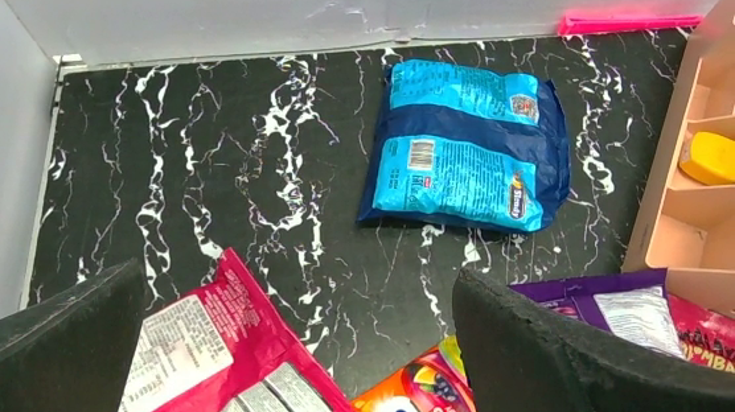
<question>Say which is more distant from the camera: the pink packet at (230, 408) or the blue snack packet at (472, 153).</question>
<answer>blue snack packet</answer>
<question>Do you know how wide the blue snack packet at (472, 153) is? Measure in cm. Leave out the unit.</question>
<answer>18.7</answer>
<question>Let me know the depth of the peach organizer. Measure in cm. Leave out the unit.</question>
<answer>47.6</answer>
